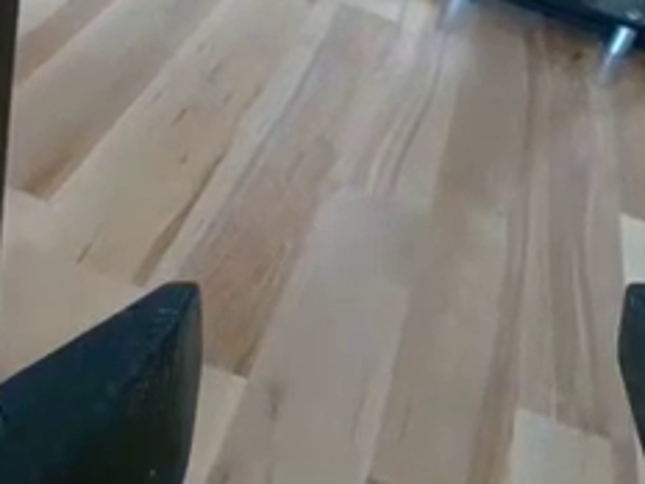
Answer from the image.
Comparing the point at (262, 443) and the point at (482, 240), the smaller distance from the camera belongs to the point at (262, 443).
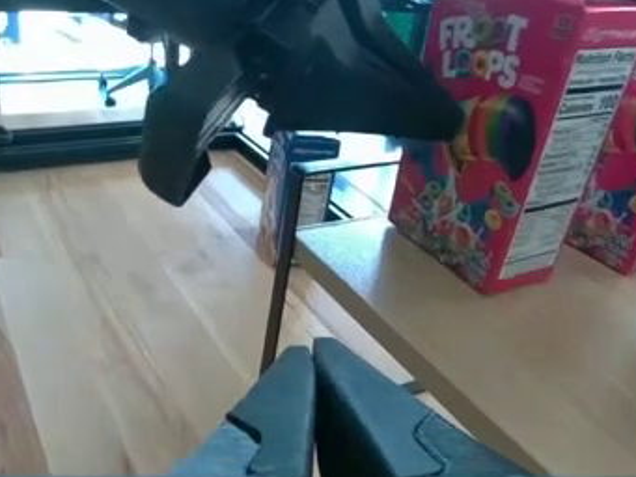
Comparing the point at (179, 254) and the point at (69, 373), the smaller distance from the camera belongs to the point at (69, 373).
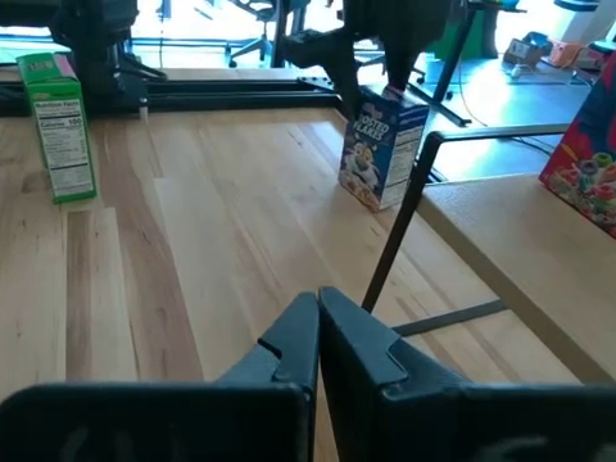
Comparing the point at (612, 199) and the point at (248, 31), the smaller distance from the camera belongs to the point at (612, 199).
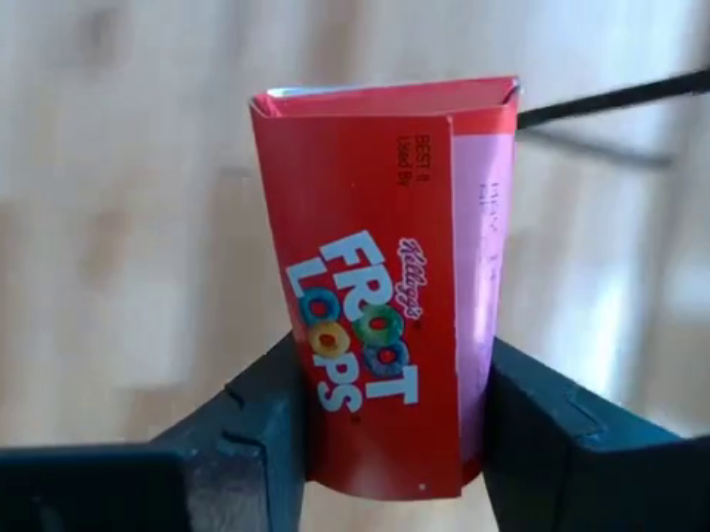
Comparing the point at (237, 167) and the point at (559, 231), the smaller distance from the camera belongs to the point at (237, 167).
